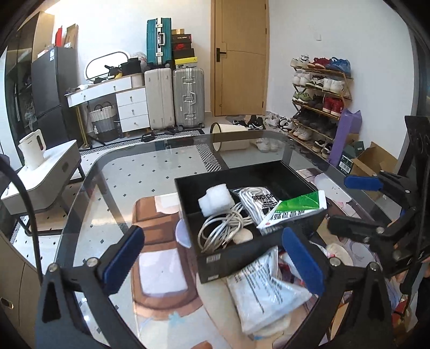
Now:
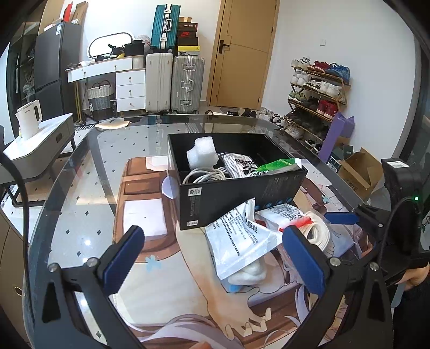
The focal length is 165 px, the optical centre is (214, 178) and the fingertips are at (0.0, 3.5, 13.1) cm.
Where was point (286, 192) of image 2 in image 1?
[309, 227]
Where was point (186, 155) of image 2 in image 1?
[198, 203]
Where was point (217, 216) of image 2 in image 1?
[239, 267]
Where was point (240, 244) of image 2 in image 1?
[264, 300]
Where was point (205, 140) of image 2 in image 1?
[218, 190]
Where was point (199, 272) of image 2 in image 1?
[223, 325]
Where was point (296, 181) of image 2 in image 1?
[319, 218]
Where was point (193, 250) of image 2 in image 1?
[216, 303]
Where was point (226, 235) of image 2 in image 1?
[249, 290]
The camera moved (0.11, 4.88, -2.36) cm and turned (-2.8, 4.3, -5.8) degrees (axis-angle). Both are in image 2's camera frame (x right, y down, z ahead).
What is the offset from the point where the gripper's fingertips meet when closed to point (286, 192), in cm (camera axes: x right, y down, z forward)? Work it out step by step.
Same point in image 1: (309, 227)
Lens distortion: too large to triangulate
Depth by eye ≈ 21.6 cm
Right of the camera ≈ 10.1 cm
Down from the camera ≈ 2.0 cm
Offset = (right, down, depth) - fingertips = (10.1, 2.0, 21.6) - (0.0, 3.5, 13.1) = (10.1, -1.5, 8.5) cm
Between the fingers? no
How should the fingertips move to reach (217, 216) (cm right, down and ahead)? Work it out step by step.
Same point in image 1: (239, 267)
Lens distortion: too large to triangulate
Depth by eye ≈ 19.6 cm
Right of the camera = (x - centre x) × depth / focal length = (217 - 214) × 19.6 / 165 = 0.4 cm
Down from the camera = (y - centre y) × depth / focal length = (216 - 178) × 19.6 / 165 = 4.5 cm
Offset = (right, down, depth) - fingertips = (0.4, 4.5, 19.6) - (0.0, 3.5, 13.1) = (0.4, 1.0, 6.5) cm
Between the fingers? no
